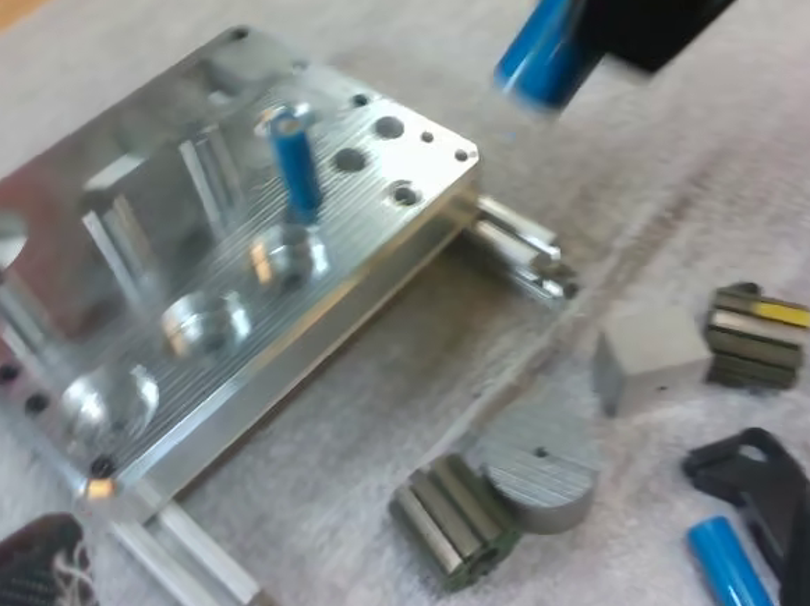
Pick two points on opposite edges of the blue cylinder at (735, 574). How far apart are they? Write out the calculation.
Real span ≈ 1.8 cm
Endpoints: (710, 588), (751, 566)
Span in the image = sqrt((751 - 710)^2 + (588 - 566)^2) = 47 px
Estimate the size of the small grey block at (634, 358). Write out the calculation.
Real span ≈ 5.0 cm
Endpoints: (594, 377), (698, 330)
Span in the image = sqrt((698 - 594)^2 + (377 - 330)^2) = 114 px
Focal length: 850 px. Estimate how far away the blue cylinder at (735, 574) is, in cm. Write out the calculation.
Depth = focal length * real span / span in the image = 850 * 1.8 / 47 = 32.6 cm
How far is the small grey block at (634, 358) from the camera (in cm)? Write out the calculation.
Depth = focal length * real span / span in the image = 850 * 5.0 / 114 = 37.3 cm
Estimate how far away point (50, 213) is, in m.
0.40
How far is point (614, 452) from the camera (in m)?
0.38
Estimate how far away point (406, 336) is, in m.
0.42
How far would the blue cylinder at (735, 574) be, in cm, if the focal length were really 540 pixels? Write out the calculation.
Depth = focal length * real span / span in the image = 540 * 1.8 / 47 = 20.7 cm
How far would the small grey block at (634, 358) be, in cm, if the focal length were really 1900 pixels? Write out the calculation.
Depth = focal length * real span / span in the image = 1900 * 5.0 / 114 = 83.3 cm
